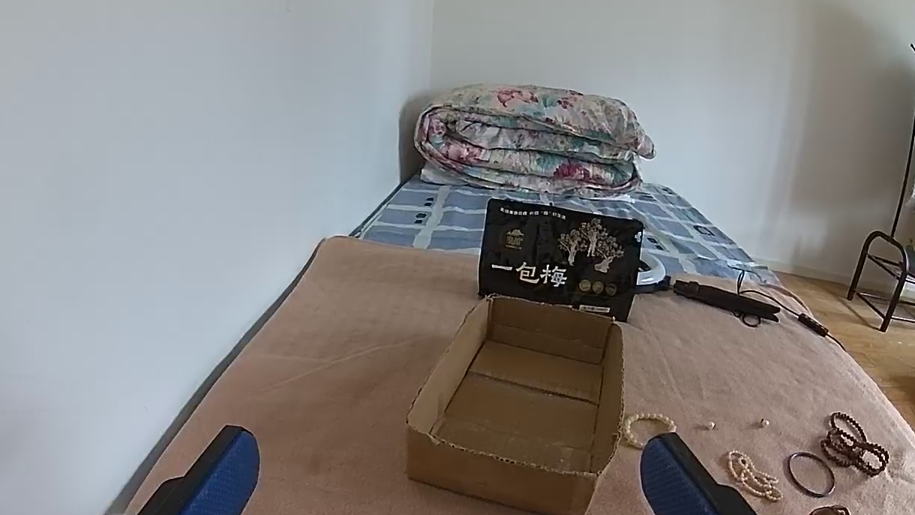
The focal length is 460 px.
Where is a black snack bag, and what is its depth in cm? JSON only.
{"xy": [541, 252], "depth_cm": 66.2}
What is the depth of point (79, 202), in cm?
27.3
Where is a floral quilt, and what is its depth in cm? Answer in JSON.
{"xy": [520, 137], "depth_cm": 133.2}
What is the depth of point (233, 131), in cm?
48.4
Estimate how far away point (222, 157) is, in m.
0.474
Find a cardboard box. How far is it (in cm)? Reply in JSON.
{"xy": [516, 418], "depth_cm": 45.6}
